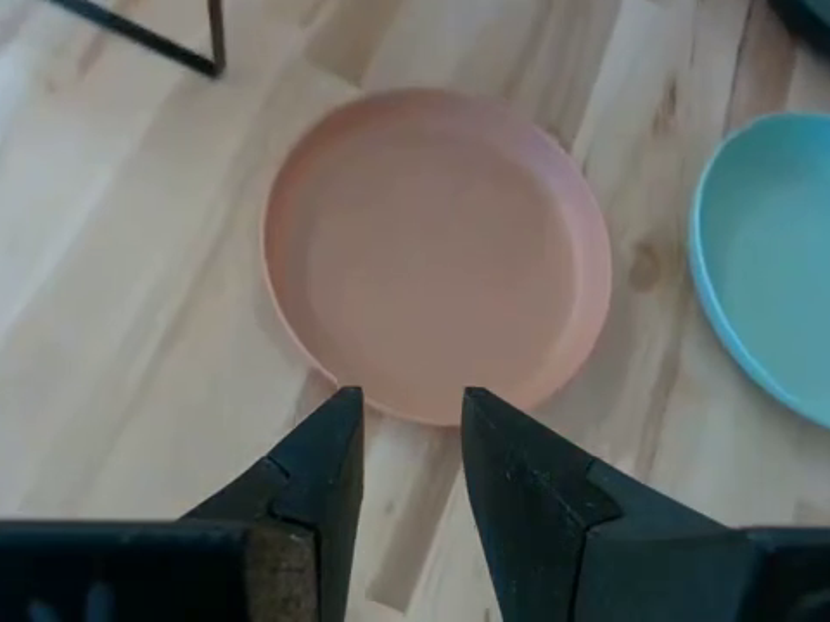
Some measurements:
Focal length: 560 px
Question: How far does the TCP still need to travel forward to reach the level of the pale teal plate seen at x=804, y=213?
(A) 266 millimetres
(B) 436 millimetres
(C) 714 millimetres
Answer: (A) 266 millimetres

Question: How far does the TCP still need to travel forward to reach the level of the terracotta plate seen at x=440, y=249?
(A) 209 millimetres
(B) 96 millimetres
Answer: (A) 209 millimetres

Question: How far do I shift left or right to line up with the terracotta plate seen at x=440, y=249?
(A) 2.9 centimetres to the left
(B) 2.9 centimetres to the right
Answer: (B) 2.9 centimetres to the right

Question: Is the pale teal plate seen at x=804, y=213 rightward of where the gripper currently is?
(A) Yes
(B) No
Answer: (A) Yes

